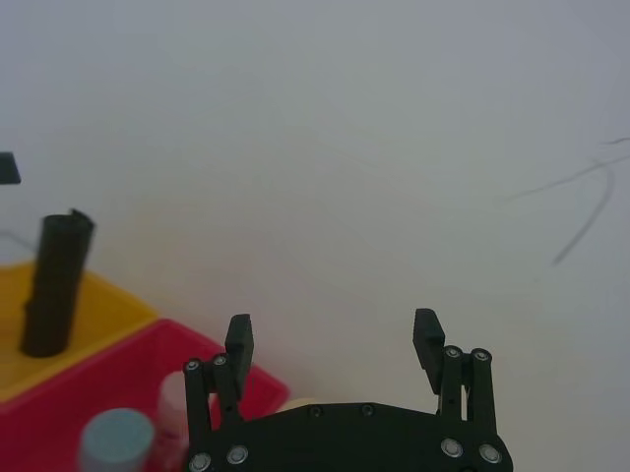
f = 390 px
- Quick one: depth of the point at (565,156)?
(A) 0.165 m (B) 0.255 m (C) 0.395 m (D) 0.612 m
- C
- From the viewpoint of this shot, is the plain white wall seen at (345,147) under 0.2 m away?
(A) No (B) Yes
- A
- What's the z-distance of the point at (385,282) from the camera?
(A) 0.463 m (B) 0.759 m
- A
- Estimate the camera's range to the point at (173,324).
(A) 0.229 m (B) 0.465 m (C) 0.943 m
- B
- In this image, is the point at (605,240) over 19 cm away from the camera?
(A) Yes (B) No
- A
